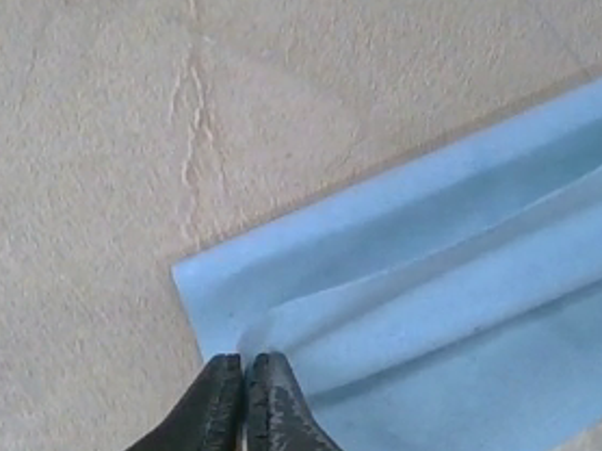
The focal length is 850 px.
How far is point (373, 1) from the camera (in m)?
0.176
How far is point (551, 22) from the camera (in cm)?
18.0
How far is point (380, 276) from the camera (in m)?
0.174
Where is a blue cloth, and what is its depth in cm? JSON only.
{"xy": [522, 289], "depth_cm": 17.4}
